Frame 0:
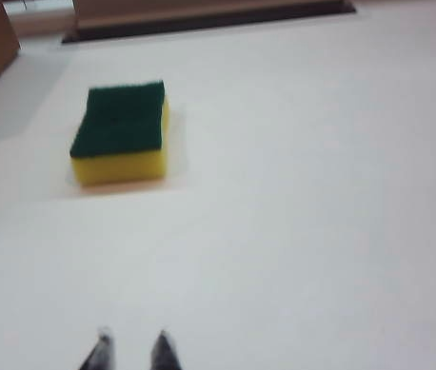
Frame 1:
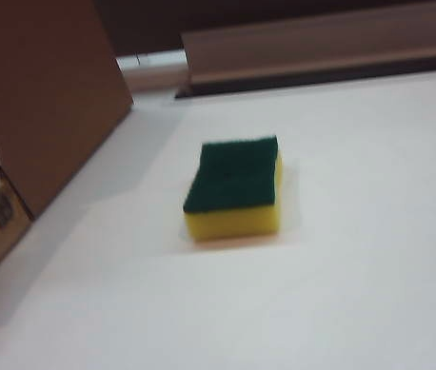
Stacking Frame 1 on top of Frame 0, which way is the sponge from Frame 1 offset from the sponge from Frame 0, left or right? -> right
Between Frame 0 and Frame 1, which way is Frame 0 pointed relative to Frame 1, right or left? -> right
